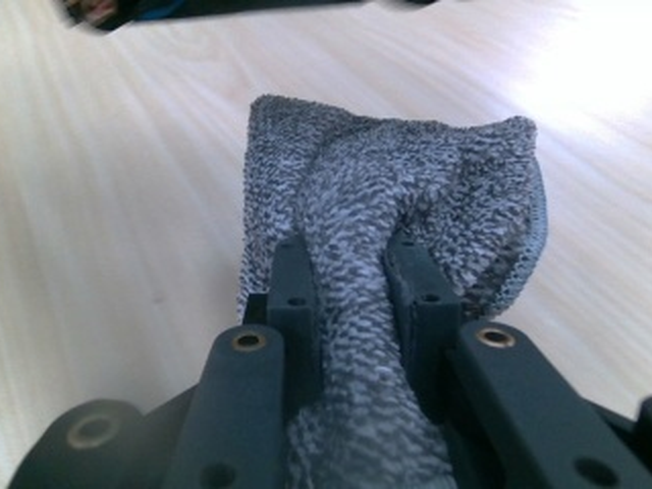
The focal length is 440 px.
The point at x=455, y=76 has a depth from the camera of 286 millimetres.
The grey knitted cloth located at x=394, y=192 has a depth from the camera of 103 millimetres.
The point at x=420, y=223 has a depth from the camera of 107 millimetres.
